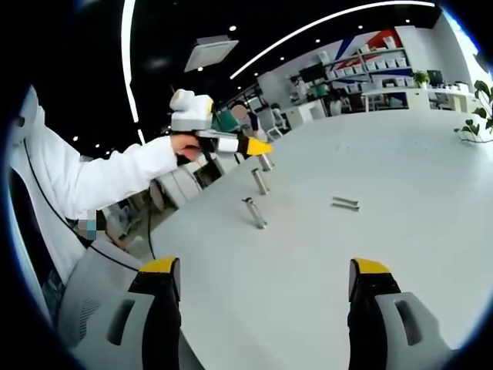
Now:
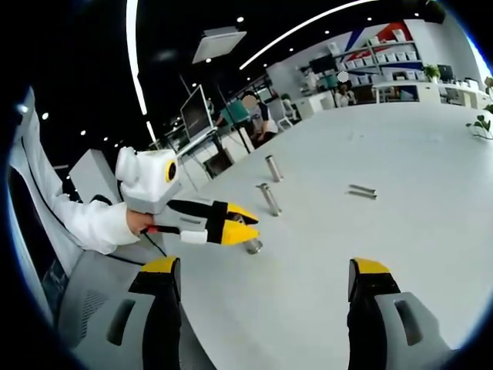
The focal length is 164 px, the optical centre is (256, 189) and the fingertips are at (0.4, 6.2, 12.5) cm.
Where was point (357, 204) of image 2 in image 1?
[341, 216]
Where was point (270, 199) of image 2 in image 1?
[255, 212]
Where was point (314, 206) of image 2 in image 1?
[298, 219]
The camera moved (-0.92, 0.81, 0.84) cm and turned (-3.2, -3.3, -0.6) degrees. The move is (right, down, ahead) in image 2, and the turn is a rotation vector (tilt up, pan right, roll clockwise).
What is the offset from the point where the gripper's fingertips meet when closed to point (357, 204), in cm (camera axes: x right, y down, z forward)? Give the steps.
Match in image 1: (341, 216)
Lens distortion: too large to triangulate
Estimated depth ≈ 21.7 cm
Right of the camera ≈ 15.5 cm
Down from the camera ≈ 2.2 cm
From the fingertips = (right, down, depth) − fingertips = (15.5, 2.2, 21.7) − (0.4, 6.2, 12.5) = (15.1, -4.0, 9.2) cm
Would the fingertips close on that exact spot? no
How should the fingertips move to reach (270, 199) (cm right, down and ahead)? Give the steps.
Match in image 1: (255, 212)
Lens distortion: small
With the camera's turn undone = (255, 212) rotated by (3.2, 3.3, 0.6) degrees = (264, 203)
Shift in x = 264 − 270 = -6 px, too small to triangulate
Estimated depth ≈ 27.1 cm
Right of the camera = (x − centre x) × depth / focal length = (270 − 256) × 27.1 / 164 = 2.3 cm
Down from the camera = (y − centre y) × depth / focal length = (199 − 189) × 27.1 / 164 = 1.7 cm
From the fingertips = (right, down, depth) − fingertips = (2.3, 1.7, 27.1) − (0.4, 6.2, 12.5) = (1.9, -4.5, 14.6) cm
Would the fingertips close on that exact spot? no
